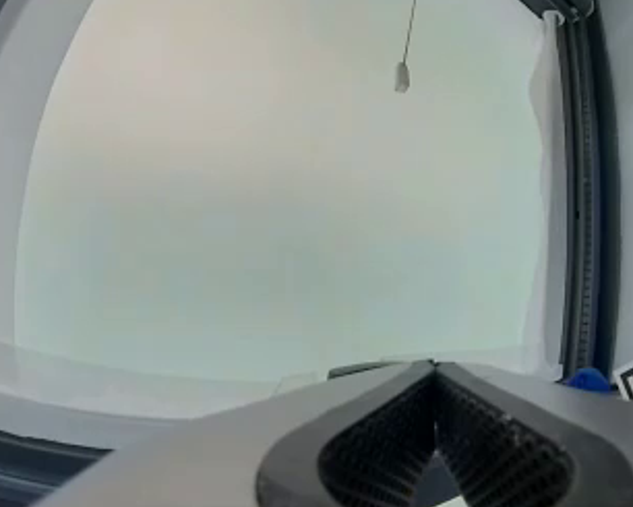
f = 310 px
Query: What's the distance to the surface at (201, 199) from the camera position? [centimetres] Reply in plain English.
Result: The surface at (201, 199) has a depth from the camera of 28.9 cm.
Query: What's the z-distance of the surface at (383, 263) from the camera? [centimetres] Reply in plain English.
Result: In camera coordinates, the surface at (383, 263) has a depth of 34.2 cm.
Query: depth of the surface at (439, 131)
[centimetres] Reply in plain English.
Result: The camera sees the surface at (439, 131) at a depth of 35.4 cm.
Query: How far does the camera sit from the surface at (464, 342)? [centimetres] Reply in plain English.
Result: From the viewpoint of this photo, the surface at (464, 342) is 37.9 cm away.
Query: Give the depth of the surface at (423, 354) relative to the camera. [centimetres] Reply in plain English.
Result: Relative to the camera, the surface at (423, 354) sits at a depth of 36.1 cm.
Query: Depth reading at the surface at (323, 286)? [centimetres] Reply in plain English.
Result: The surface at (323, 286) appears at a camera distance of 32.4 cm.
